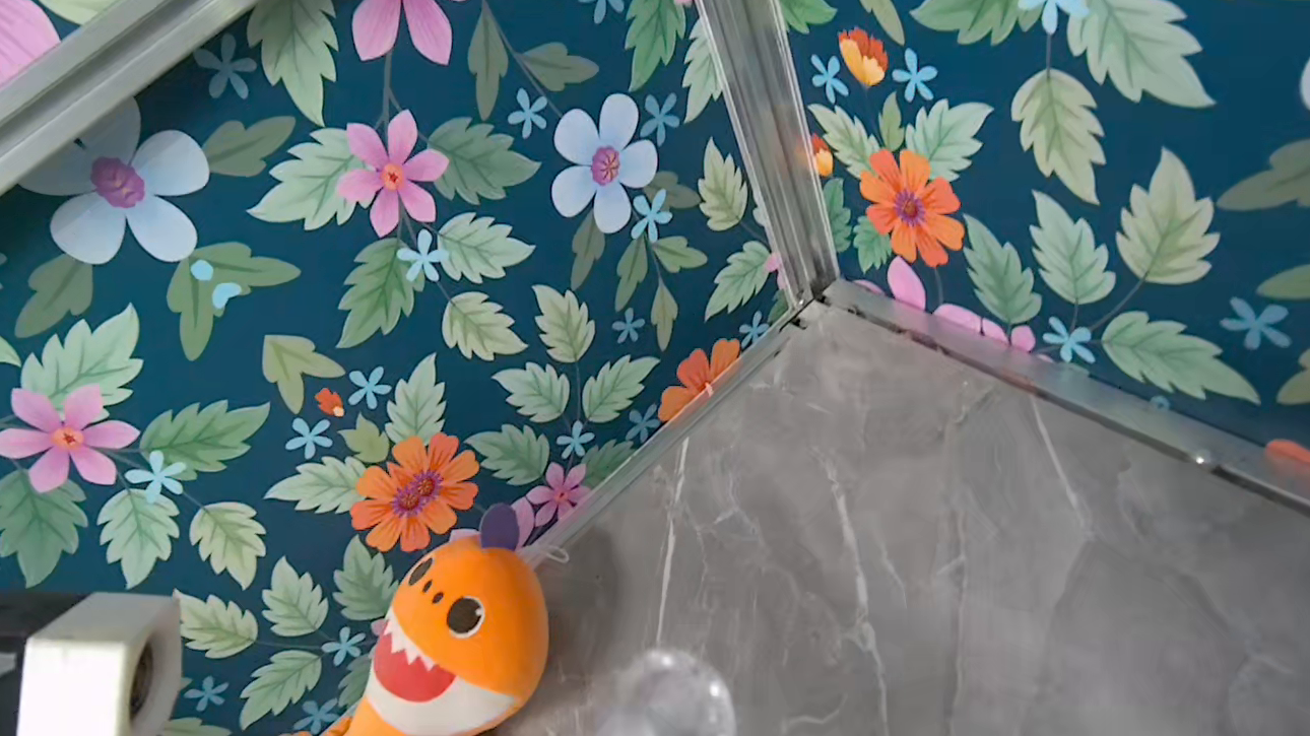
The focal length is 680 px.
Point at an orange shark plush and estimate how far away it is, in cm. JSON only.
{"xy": [461, 645], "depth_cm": 40.4}
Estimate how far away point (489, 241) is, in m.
0.482
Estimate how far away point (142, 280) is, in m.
0.392
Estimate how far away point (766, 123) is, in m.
0.516
